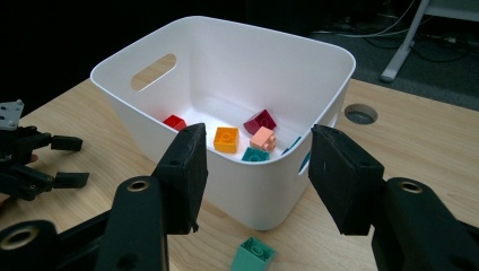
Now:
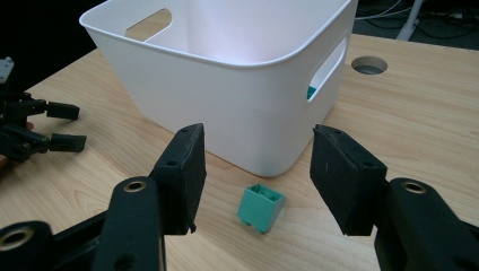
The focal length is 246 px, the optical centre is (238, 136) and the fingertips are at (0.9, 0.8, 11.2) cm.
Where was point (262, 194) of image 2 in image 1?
[254, 252]
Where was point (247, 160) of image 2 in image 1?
[242, 213]
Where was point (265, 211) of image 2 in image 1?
[257, 270]
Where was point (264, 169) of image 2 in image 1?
[257, 223]
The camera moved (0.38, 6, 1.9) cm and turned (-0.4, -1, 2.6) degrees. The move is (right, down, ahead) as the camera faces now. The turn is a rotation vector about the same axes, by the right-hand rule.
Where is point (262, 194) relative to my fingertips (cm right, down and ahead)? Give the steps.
In image 1: (254, 252)
Lens distortion: small
Corrected for the turn = (254, 252) rotated by (0.4, 1, -2.6) degrees = (263, 249)
Parallax in y = 249 - 194 = 55 px
Pixels from centre = 249 - 136 = 113 px
Depth = (focal length * move down - pixels from centre * move ahead) / parallax = (246 * 6 - 113 * 1.9) / 55 = (1476 - 214.7) / 55 = 1261.3 / 55 = 22.9 cm
Right of the camera = (x - centre x) * depth / focal length = (262 - 238) * 22.9 / 246 = 2.2 cm
Down from the camera = (y - centre y) * depth / focal length = (194 - 136) * 22.9 / 246 = 5.4 cm
From the fingertips = (right, down, depth) - fingertips = (2.2, 5.4, 22.9) - (0.9, 0.8, 11.2) = (1.3, 4.6, 11.7) cm
Between the fingers? no
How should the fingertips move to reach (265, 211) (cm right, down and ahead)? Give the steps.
In image 1: (257, 270)
Lens distortion: small
Corrected for the turn = (257, 270) rotated by (0.4, 1, -2.6) degrees = (267, 267)
Parallax in y = 267 - 211 = 56 px
Pixels from centre = 267 - 136 = 131 px
Depth = (focal length * move down - pixels from centre * move ahead) / parallax = (246 * 6 - 131 * 1.9) / 56 = (1476 - 248.9) / 56 = 1227.1 / 56 = 21.9 cm
Right of the camera = (x - centre x) * depth / focal length = (265 - 238) * 21.9 / 246 = 2.4 cm
Down from the camera = (y - centre y) * depth / focal length = (211 - 136) * 21.9 / 246 = 6.7 cm
From the fingertips = (right, down, depth) - fingertips = (2.4, 6.7, 21.9) - (0.9, 0.8, 11.2) = (1.5, 5.9, 10.7) cm
Between the fingers? no
